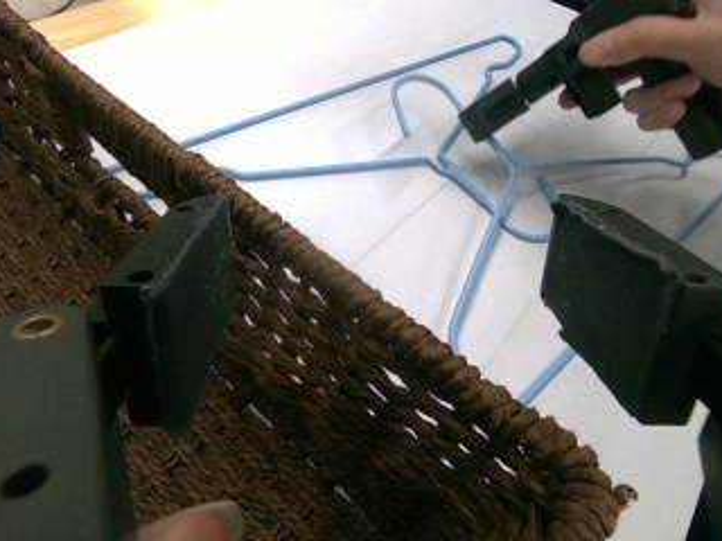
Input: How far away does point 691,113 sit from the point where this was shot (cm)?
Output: 27.7 centimetres
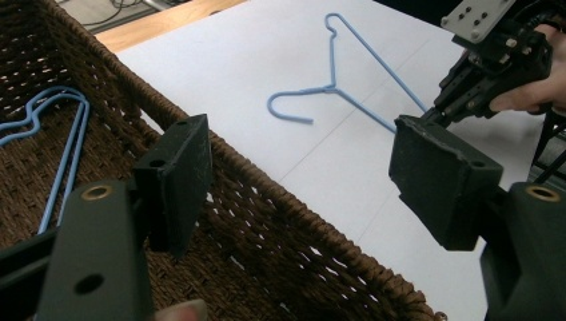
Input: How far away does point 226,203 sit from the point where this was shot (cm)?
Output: 18.9 centimetres
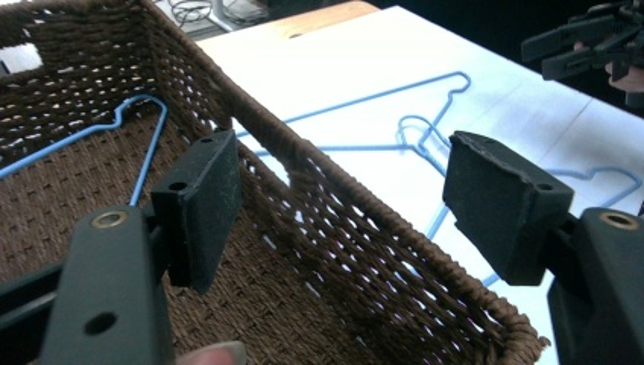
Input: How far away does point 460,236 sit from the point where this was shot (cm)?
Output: 30.9 centimetres
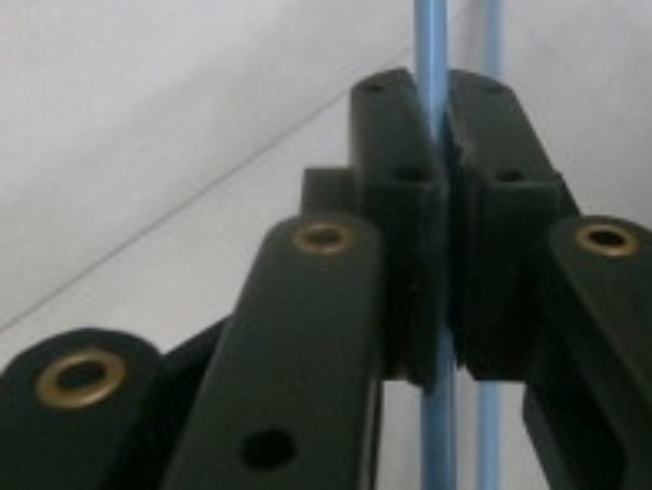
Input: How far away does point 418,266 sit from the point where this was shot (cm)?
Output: 9.1 centimetres
